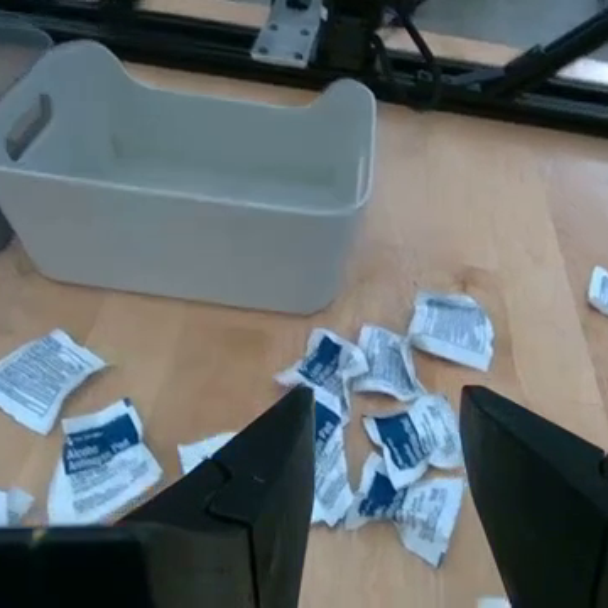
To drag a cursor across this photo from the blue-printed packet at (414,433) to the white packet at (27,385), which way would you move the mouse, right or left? Left.
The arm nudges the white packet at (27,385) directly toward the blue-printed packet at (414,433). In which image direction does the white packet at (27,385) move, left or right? Right.
